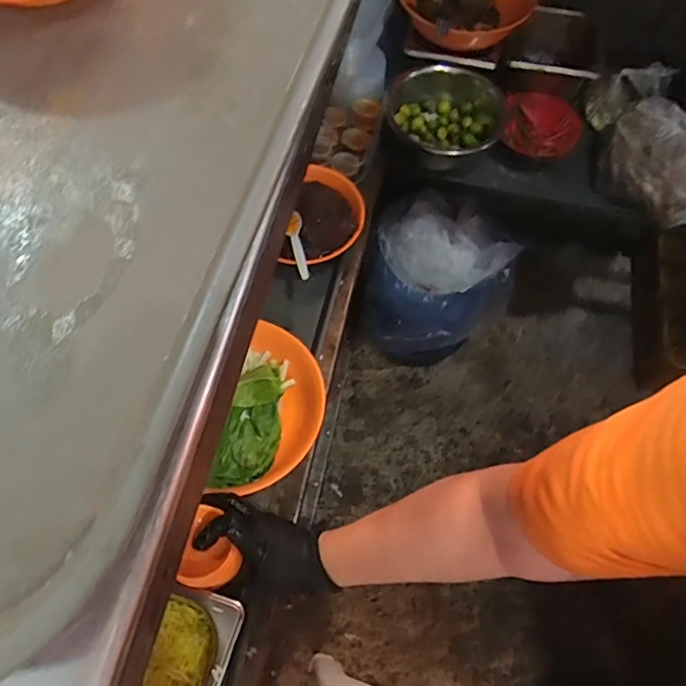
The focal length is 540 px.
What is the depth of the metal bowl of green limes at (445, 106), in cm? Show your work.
Endpoints: (386, 111), (505, 111)
True size ≈ 19.5 cm
Size in pixels = 505 - 386 = 119 px
Distance from the camera = focal length * true size / size in pixels = 540 * 19.5 / 119 = 88.5 cm
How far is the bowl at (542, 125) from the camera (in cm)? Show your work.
Endpoints: (505, 127), (582, 127)
True size ≈ 12.8 cm
Size in pixels = 582 - 505 = 77 px
Distance from the camera = focal length * true size / size in pixels = 540 * 12.8 / 77 = 89.8 cm
